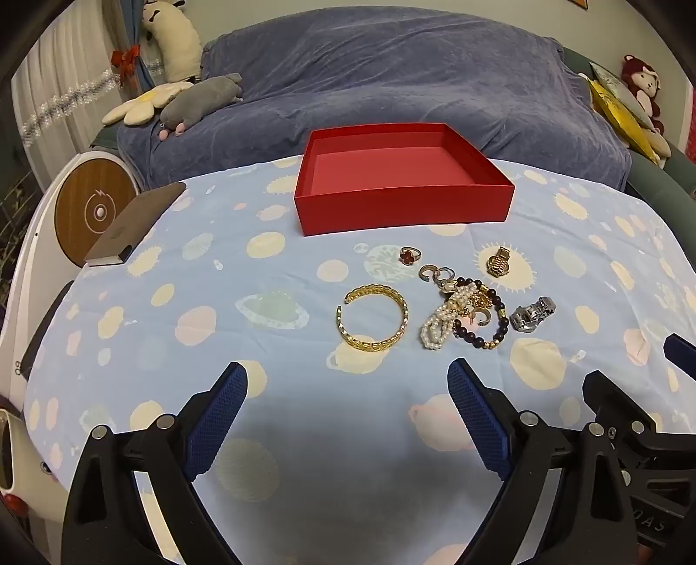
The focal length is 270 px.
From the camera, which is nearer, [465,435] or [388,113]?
[465,435]

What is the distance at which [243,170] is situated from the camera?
42.1 cm

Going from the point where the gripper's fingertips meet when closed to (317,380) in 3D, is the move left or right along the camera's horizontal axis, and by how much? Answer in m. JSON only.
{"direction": "left", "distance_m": 0.023}

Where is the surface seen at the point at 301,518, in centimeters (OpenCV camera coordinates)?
(-3.0, 13.9, 12.1)

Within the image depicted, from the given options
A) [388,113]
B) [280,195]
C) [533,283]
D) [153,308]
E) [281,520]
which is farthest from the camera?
[388,113]

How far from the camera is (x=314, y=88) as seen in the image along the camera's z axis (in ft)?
2.992

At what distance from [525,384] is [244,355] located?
8.61 inches

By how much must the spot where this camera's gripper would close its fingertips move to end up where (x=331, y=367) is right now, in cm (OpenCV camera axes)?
(-1.3, 1.9, 5.9)

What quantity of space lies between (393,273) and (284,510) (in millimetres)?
210

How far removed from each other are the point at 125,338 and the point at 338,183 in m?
0.336

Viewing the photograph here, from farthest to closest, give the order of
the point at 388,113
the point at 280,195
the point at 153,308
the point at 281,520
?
1. the point at 388,113
2. the point at 280,195
3. the point at 153,308
4. the point at 281,520

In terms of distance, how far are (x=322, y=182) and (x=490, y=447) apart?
368 millimetres

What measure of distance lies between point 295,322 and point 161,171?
1.097m

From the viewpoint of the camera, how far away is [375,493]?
0.130 metres

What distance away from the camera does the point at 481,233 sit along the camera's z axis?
268 mm

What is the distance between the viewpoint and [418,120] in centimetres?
69.8

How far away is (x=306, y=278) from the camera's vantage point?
247mm

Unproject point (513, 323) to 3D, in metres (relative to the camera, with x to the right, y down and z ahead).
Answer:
(0.137, 0.026, 0.196)

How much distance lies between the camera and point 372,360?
0.625 feet

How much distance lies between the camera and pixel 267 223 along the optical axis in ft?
1.020

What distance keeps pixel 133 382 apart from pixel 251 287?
156 millimetres

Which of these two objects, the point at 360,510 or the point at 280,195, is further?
the point at 280,195

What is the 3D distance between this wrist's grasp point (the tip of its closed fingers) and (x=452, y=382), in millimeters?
51

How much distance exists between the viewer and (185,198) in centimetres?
39.8

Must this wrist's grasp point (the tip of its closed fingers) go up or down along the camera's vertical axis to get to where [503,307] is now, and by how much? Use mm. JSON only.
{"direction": "up", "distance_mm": 22}

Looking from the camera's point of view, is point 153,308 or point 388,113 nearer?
point 153,308

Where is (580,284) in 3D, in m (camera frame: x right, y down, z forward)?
(0.247, -0.009, 0.211)
